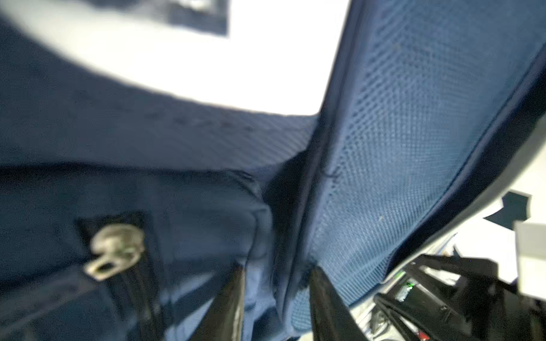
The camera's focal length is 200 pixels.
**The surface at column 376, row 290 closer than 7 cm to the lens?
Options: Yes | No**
No

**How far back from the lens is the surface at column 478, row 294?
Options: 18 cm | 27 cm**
18 cm

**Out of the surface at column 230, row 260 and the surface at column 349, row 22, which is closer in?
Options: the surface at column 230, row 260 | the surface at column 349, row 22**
the surface at column 349, row 22

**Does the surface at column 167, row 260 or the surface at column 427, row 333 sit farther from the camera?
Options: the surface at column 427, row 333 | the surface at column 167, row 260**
the surface at column 427, row 333

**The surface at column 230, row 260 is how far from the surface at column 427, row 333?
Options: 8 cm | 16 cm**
16 cm

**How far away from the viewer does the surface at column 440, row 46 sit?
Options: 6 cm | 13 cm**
6 cm

